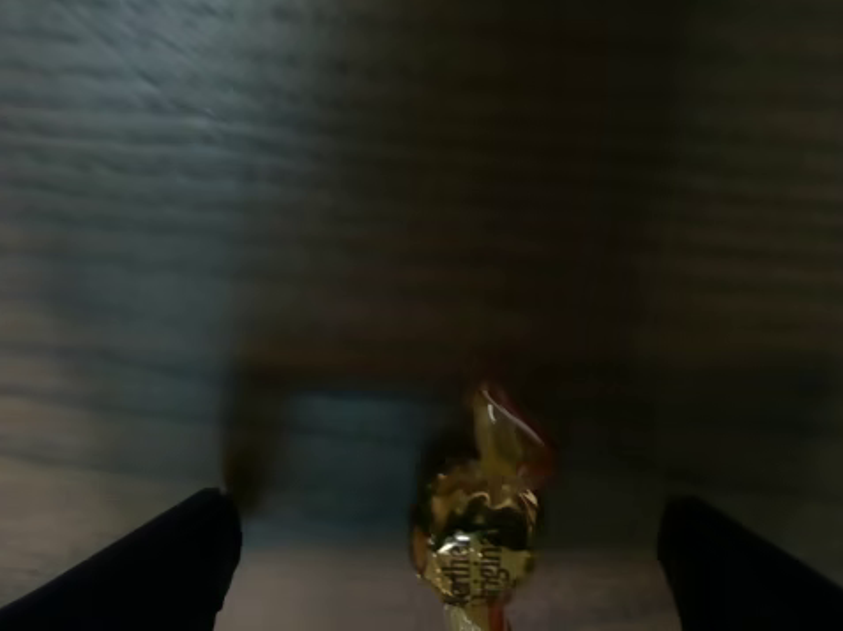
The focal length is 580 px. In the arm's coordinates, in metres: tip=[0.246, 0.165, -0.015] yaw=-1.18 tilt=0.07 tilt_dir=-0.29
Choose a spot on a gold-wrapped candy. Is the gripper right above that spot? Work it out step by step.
Gold-wrapped candy: at (478, 536)
Spot straight below the gripper: (458, 495)
Gap right in the picture ≈ 0.002 m
Gap up in the picture ≈ 0.004 m
Picture right, in the arm's axes = (cos(yaw), sin(yaw)) = (cos(-1.18), sin(-1.18)) = (0.381, -0.925)
Picture up, in the arm's axes = (-sin(yaw), cos(yaw)) = (0.925, 0.381)
Move = gap right × picture right + gap up × picture up = 0.002 × (0.381, -0.925) + 0.004 × (0.925, 0.381) = (0.004, 0.000) m
New position = tip + move = (0.246, 0.165) + (0.004, 0.000) = (0.250, 0.165) m
Distance to move = √(0.004² + 0.000²) = 0.004 m
Lined up (within 0.02 m)? 0.004 < 0.02, so yes
